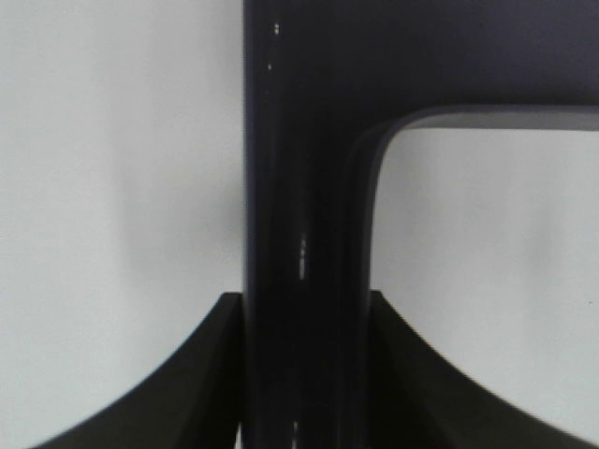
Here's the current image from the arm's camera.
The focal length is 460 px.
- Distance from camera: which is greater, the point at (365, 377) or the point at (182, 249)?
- the point at (182, 249)
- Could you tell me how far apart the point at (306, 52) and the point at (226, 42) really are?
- approx. 7.1 cm
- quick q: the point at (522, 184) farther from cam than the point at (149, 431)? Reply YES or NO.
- YES
